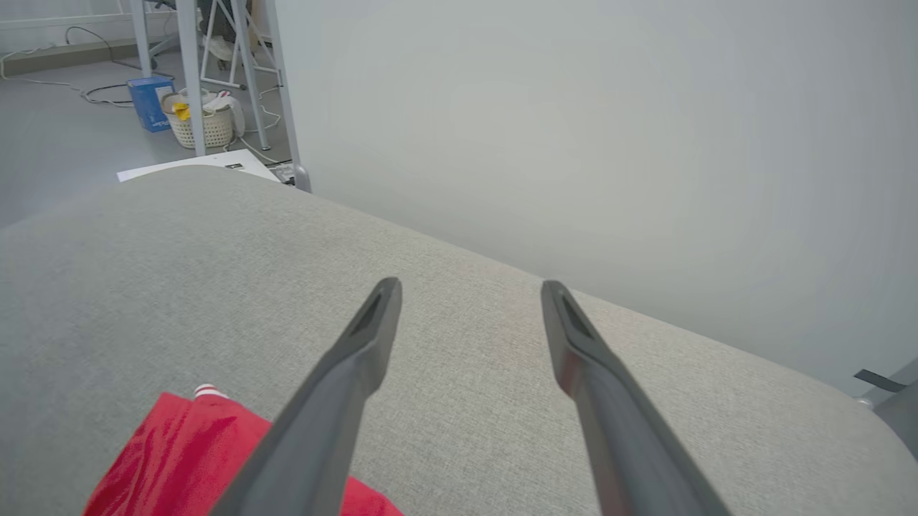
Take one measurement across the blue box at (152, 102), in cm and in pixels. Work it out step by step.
True size ~ 18.7 cm
Opposite edges: (149, 77), (157, 131)
Size in pixels = sqrt((157 - 149)**2 + (131 - 77)**2) = 55 px
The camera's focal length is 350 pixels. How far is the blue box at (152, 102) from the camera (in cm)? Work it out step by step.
Depth = focal length * true size / size in pixels = 350 * 18.7 / 55 = 119.0 cm
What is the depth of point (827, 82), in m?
0.32
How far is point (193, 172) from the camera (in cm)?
52.8
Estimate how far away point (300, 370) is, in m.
0.29
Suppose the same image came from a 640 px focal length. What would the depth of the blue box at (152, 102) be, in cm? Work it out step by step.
Depth = focal length * true size / size in pixels = 640 * 18.7 / 55 = 217.6 cm
